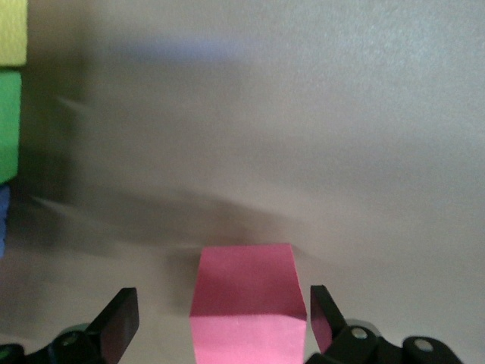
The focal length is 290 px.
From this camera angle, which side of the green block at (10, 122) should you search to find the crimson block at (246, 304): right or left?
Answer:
right
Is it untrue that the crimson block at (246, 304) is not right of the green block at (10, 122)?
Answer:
yes
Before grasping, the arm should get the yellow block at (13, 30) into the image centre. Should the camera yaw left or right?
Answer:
left
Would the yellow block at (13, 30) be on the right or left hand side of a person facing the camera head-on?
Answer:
right
